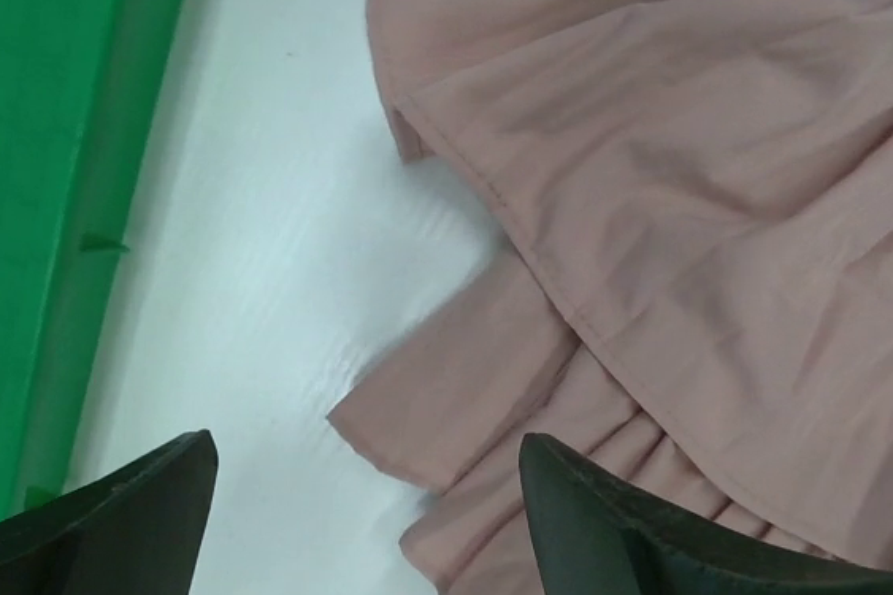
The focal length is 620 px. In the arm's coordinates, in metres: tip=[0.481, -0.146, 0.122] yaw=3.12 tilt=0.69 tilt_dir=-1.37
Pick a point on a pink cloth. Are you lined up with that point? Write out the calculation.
Pink cloth: at (676, 148)
Where the gripper would land if it went straight down: (417, 367)
Offset right in the picture ~ 0.084 m
Offset up in the picture ~ 0.076 m
Picture right, in the arm's axes = (cos(yaw), sin(yaw)) = (cos(3.12), sin(3.12)) = (-1.000, 0.022)
Picture up, in the arm's axes = (-sin(yaw), cos(yaw)) = (-0.022, -1.000)
Move = offset right * picture right + offset up * picture up = 0.084 * (-1.000, 0.022) + 0.076 * (-0.022, -1.000) = (-0.086, -0.074) m
Goal = tip + move = (0.481, -0.146) + (-0.086, -0.074) = (0.395, -0.220) m
Distance to move = sqrt((-0.086)**2 + (-0.074)**2) = 0.113 m
Lined up (within 0.02 m)? 0.113 >= 0.02, so no
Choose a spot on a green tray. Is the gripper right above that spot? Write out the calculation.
Green tray: at (16, 89)
Where the gripper would land if it went straight down: (417, 367)
Offset right in the picture ~ -0.160 m
Offset up in the picture ~ 0.107 m
Picture right, in the arm's axes = (cos(yaw), sin(yaw)) = (cos(3.12), sin(3.12)) = (-1.000, 0.022)
Picture up, in the arm's axes = (-sin(yaw), cos(yaw)) = (-0.022, -1.000)
Move = offset right * picture right + offset up * picture up = -0.160 * (-1.000, 0.022) + 0.107 * (-0.022, -1.000) = (0.158, -0.111) m
Goal = tip + move = (0.481, -0.146) + (0.158, -0.111) = (0.639, -0.257) m
Distance to move = sqrt(0.158**2 + (-0.111)**2) = 0.193 m
Lined up (within 0.02 m)? 0.193 >= 0.02, so no
